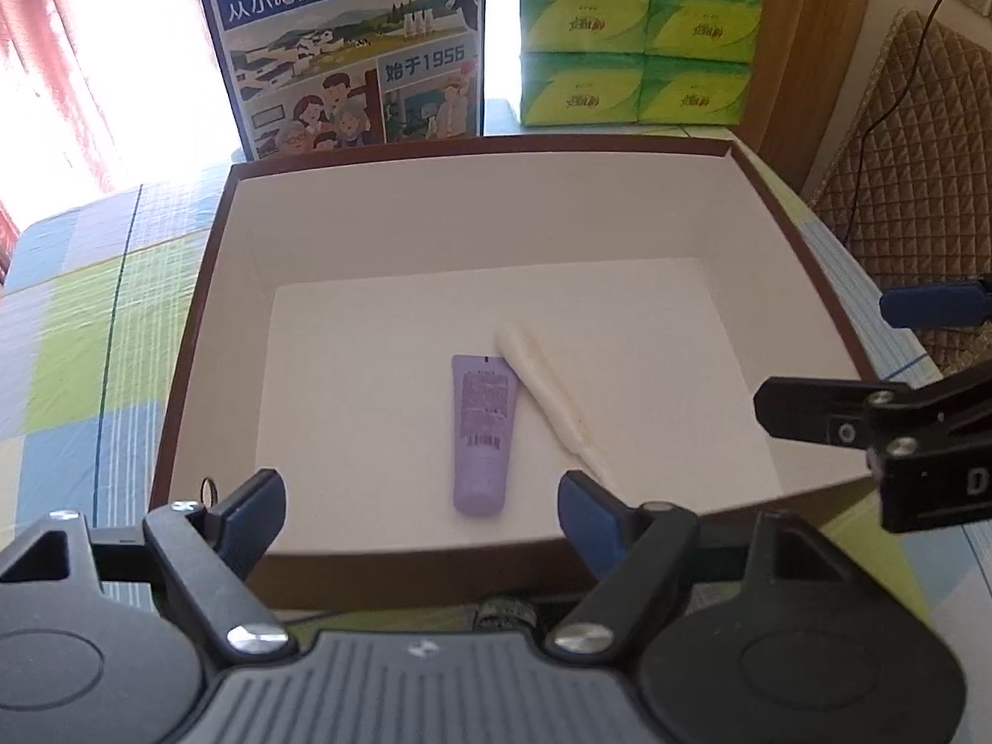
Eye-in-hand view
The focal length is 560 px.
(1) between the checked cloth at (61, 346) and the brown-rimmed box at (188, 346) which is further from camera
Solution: the checked cloth
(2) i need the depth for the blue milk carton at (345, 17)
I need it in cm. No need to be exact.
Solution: 35 cm
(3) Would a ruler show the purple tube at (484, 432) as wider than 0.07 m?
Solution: no
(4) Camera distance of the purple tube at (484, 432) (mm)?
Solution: 314 mm
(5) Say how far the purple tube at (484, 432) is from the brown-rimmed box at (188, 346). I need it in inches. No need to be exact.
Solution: 7 in
